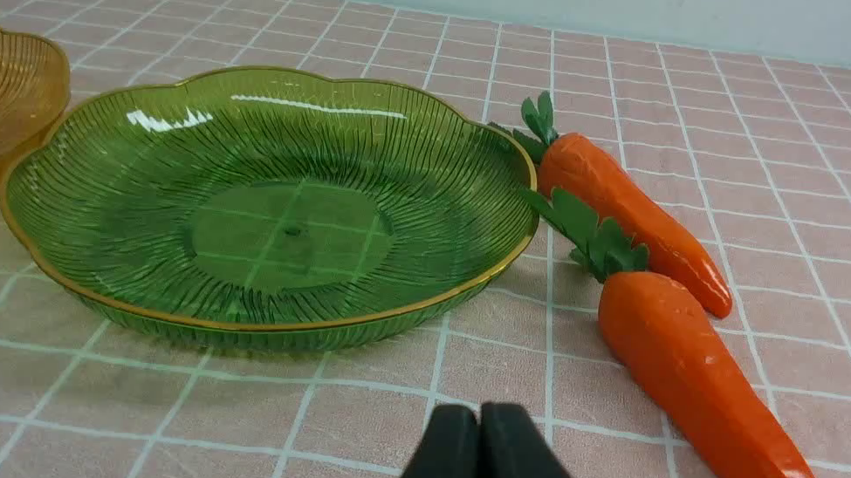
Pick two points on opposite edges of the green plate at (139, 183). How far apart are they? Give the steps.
Actual size: about 23.2 cm
Opposite edges: (3, 209), (532, 209)
Size in the image = 532 - 3 = 529 px
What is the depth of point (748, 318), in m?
0.393
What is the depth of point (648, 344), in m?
0.328
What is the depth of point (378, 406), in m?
0.316
